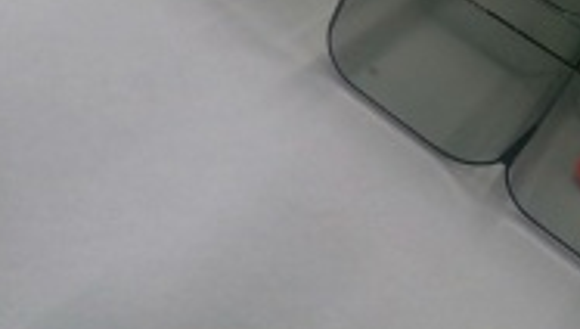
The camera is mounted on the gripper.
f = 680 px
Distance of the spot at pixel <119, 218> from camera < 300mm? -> Yes.
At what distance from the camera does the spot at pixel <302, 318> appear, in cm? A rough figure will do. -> 15cm from the camera.
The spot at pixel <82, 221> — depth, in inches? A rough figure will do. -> 6in from the camera.
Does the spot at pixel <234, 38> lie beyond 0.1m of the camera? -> Yes.
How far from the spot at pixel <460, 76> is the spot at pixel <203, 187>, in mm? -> Approximately 75mm.
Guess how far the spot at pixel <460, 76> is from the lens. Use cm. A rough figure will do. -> Somewhere near 18cm.
